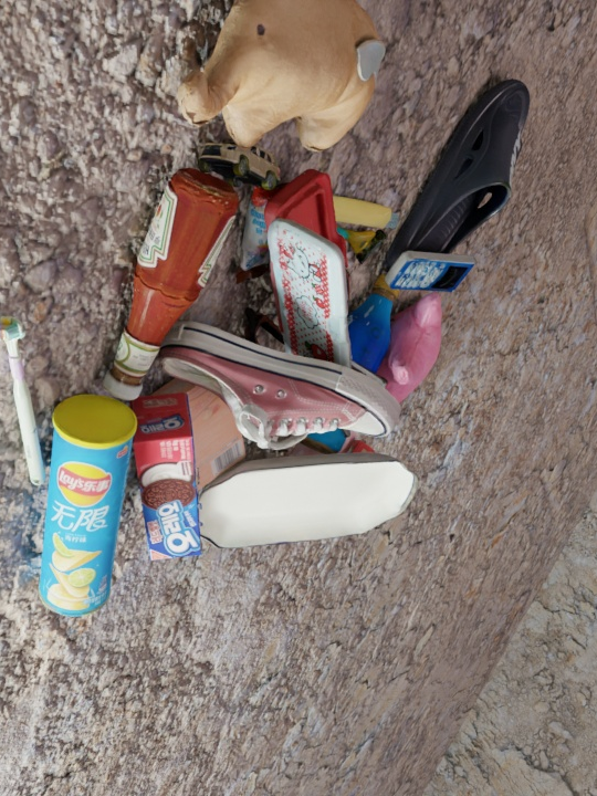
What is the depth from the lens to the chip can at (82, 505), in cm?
92.0
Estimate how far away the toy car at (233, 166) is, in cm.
86.1
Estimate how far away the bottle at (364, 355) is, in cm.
117.4
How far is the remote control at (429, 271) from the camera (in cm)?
118.3
